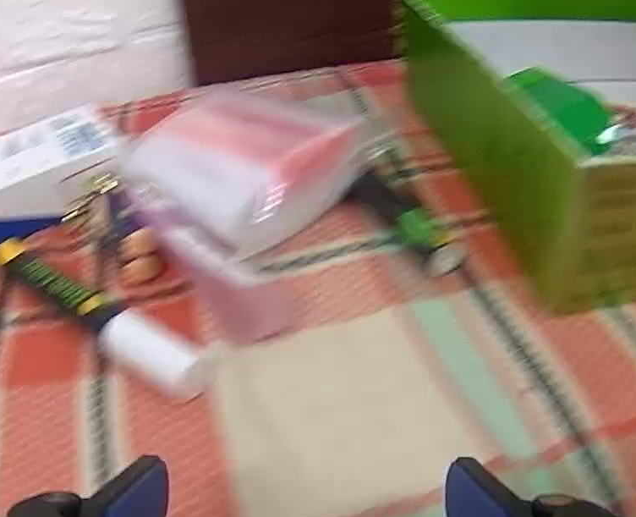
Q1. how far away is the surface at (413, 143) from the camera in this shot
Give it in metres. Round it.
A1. approx. 0.33 metres

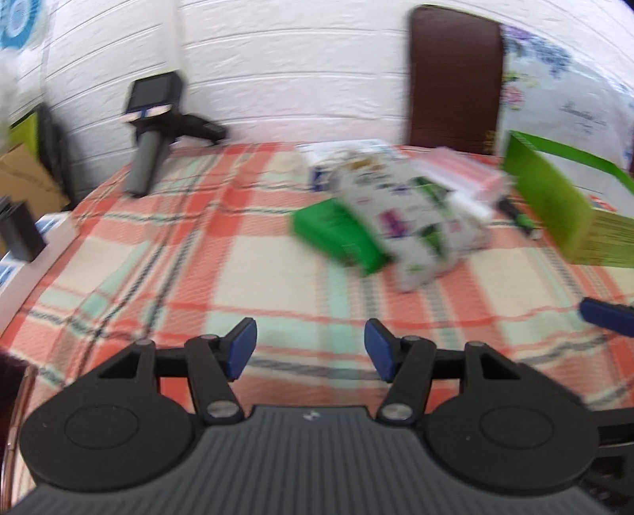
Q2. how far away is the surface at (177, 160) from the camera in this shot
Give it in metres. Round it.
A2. approx. 0.41 metres

